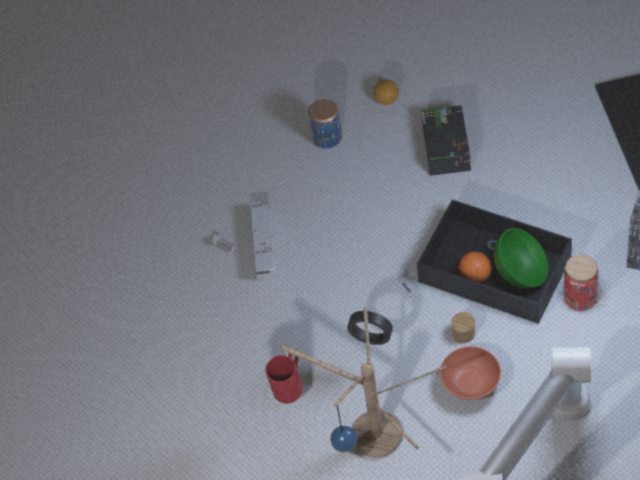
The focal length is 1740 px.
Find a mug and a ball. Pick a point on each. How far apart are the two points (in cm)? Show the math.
Mug: pixel (284, 378), depth: about 372.6 cm
Ball: pixel (343, 439), depth: about 361.6 cm
Gap across the image: about 17.2 cm
Depth gap = 372.6 - 361.6 = 11.0 cm
Total distance = sqrt(gap across the image^2 + depth gap^2) = sqrt(17.2^2 + 11.0^2) = 20.4 cm
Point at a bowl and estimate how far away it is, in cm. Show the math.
Position in the image: (520, 259)
Edges: (499, 238), (542, 281)
Apparent size = sqrt((542 - 499)^2 + (281 - 238)^2) = 61 px
Actual size: about 14.2 cm
Distance from the camera = focal length * actual size / apparent size = 1740 * 14.2 / 61 = 405.0 cm
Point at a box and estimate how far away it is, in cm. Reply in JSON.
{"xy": [262, 240], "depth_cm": 410.6}
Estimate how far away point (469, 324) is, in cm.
390.2
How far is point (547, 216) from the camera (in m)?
4.115
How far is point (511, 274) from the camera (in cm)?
392.0
